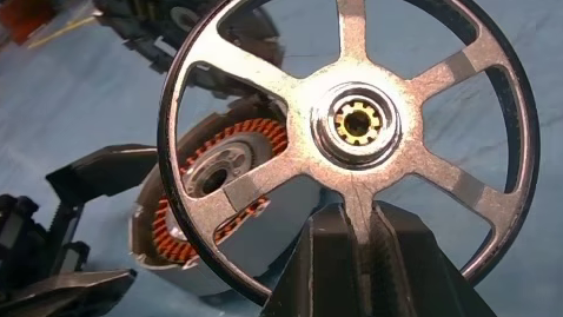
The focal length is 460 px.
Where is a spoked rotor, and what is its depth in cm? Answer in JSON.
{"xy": [352, 114], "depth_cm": 9.9}
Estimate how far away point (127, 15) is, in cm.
18.4
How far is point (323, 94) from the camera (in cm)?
9.9
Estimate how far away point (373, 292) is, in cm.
8.1
